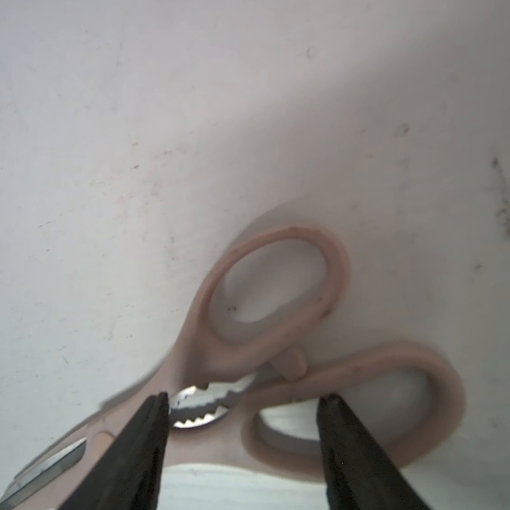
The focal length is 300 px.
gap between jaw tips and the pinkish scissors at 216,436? 1.7 centimeters
